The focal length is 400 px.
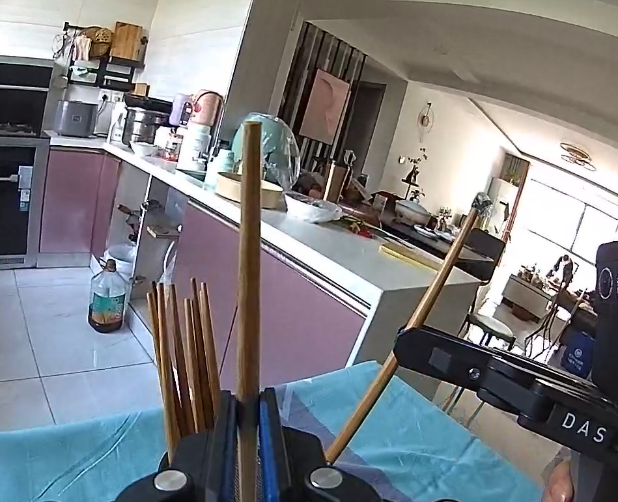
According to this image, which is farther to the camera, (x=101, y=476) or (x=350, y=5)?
(x=350, y=5)

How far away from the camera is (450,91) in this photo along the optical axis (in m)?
4.208

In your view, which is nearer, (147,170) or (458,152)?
(147,170)

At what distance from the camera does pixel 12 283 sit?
67.61 inches

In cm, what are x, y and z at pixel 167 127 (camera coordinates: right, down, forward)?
(-66.9, -62.5, 182.3)

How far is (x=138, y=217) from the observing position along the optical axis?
1.769 m

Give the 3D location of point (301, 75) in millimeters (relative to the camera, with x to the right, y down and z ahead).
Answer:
(-23, -1579, 3379)

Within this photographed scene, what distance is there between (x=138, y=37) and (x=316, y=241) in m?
2.270

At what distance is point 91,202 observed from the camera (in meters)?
2.068

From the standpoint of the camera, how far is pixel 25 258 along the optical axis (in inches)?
74.08

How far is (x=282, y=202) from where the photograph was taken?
125.2 cm

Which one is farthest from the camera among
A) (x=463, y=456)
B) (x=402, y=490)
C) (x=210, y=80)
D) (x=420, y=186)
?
(x=420, y=186)

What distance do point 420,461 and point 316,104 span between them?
3.530m

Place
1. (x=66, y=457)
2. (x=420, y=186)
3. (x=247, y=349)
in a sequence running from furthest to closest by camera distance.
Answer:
(x=420, y=186) → (x=66, y=457) → (x=247, y=349)

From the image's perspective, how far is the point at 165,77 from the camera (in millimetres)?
2161

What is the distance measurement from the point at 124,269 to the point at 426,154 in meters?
4.226

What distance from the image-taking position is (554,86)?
2873 millimetres

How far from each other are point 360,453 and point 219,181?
0.973m

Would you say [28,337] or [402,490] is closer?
[402,490]

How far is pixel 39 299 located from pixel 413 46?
3.807 metres

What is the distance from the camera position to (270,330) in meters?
1.034

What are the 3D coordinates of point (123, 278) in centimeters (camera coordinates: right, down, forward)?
(-86.4, 11.6, 173.4)

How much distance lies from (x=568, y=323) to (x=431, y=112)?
9.724 feet
